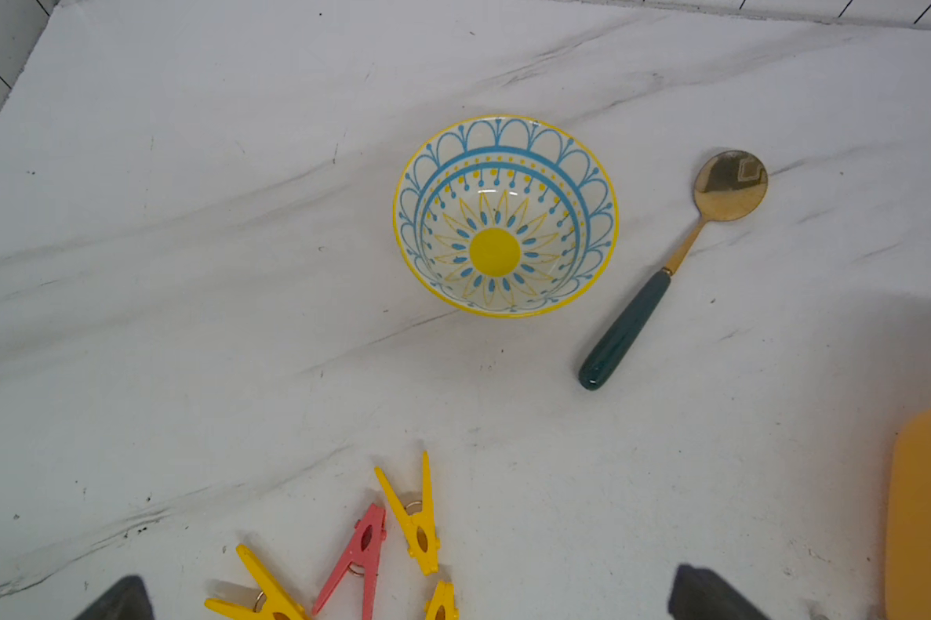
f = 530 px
For the fingertips, which is closer: the dark green handle @ (x=629, y=323) or the gold spoon @ (x=733, y=176)? The nearer one: the dark green handle.
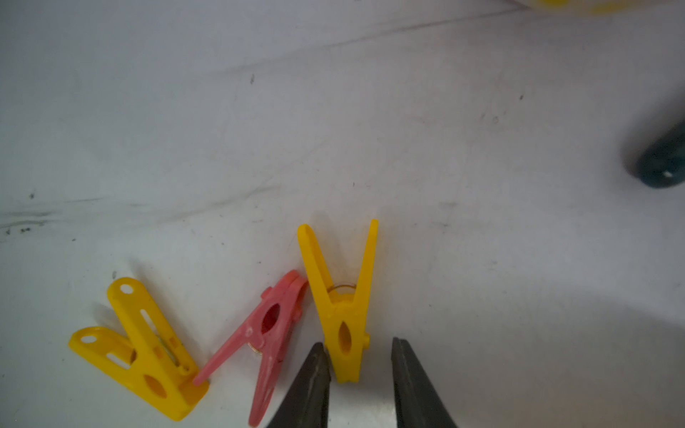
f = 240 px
For the fingertips, which is closer: the yellow clothespin @ (x=148, y=361) or the red clothespin @ (x=265, y=330)? The nearer one: the red clothespin.
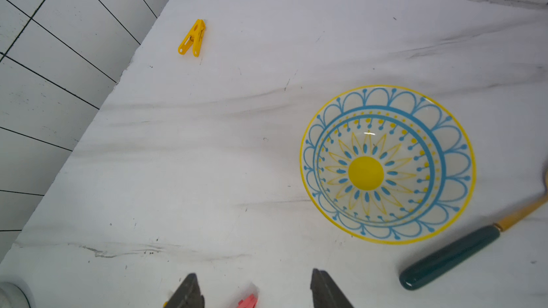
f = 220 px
For the fingertips, which is closer: the green-handled gold spoon @ (x=423, y=272) or the yellow clothespin @ (x=195, y=35)? The nearer one: the green-handled gold spoon.
